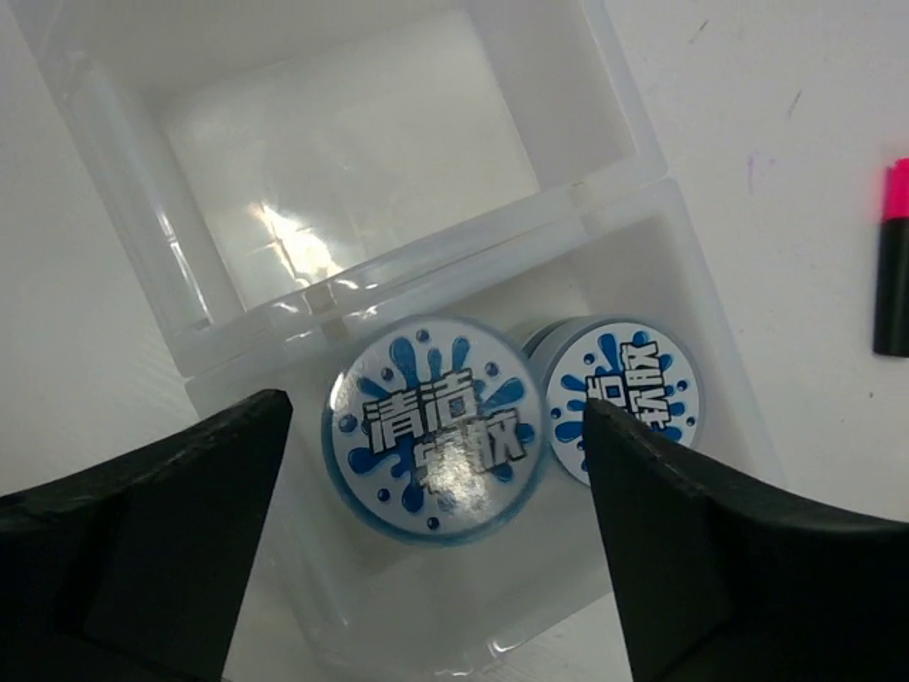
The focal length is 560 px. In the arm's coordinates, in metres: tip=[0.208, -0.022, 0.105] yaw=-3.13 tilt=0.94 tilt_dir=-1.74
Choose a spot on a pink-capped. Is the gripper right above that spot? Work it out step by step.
Pink-capped: at (898, 176)
Spot straight below the gripper: (415, 402)
Error right in the image ≈ 0.268 m
Error up in the image ≈ 0.114 m
Image right, in the arm's axes = (cos(yaw), sin(yaw)) = (cos(-3.13), sin(-3.13)) = (-1.000, -0.012)
Image up, in the arm's axes = (-sin(yaw), cos(yaw)) = (0.012, -1.000)
Move = error right * image right + error up * image up = 0.268 * (-1.000, -0.012) + 0.114 * (0.012, -1.000) = (-0.267, -0.117) m
Target = tip + move = (0.208, -0.022) + (-0.267, -0.117) = (-0.059, -0.139) m
Length of the move = sqrt((-0.267)^2 + (-0.117)^2) = 0.292 m
Lined up (within 0.02 m)? 0.292 >= 0.02, so no
